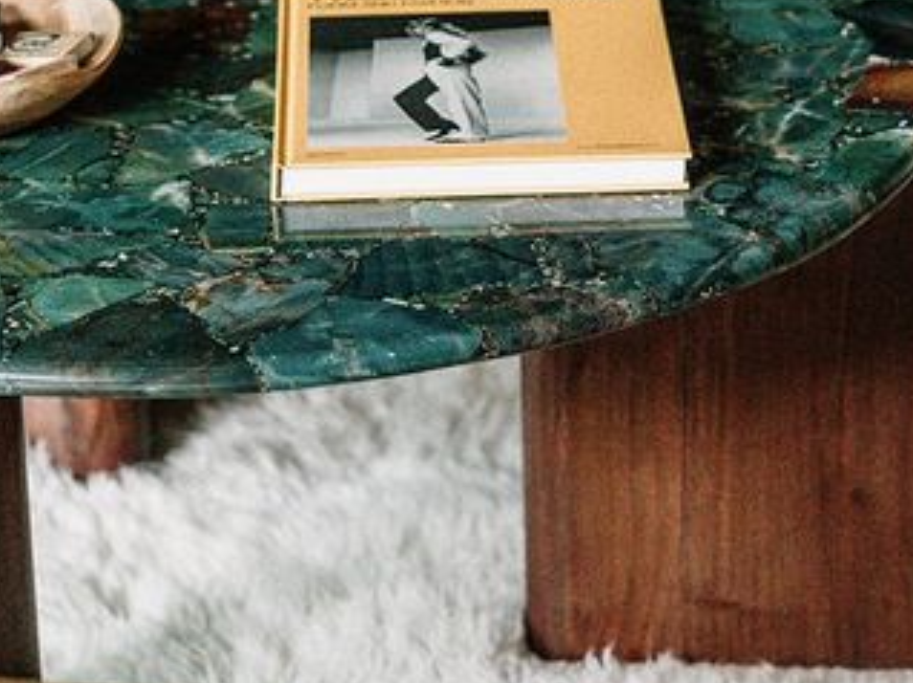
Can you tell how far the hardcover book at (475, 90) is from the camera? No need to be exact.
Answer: It's 2.2 meters away.
